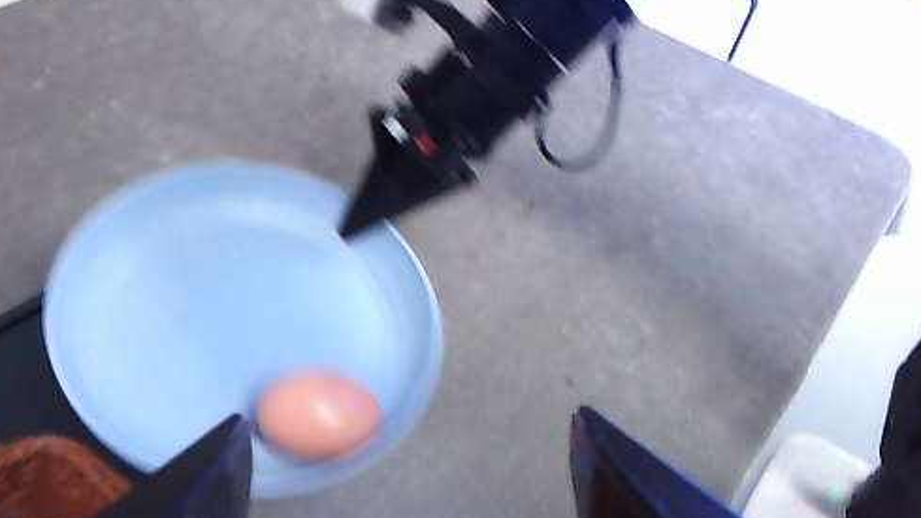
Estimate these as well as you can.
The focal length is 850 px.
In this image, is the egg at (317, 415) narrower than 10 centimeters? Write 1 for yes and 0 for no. 1
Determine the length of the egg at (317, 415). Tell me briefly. I'd say 6.9 centimeters.
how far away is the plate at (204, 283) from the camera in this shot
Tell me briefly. Somewhere near 51.1 centimeters.
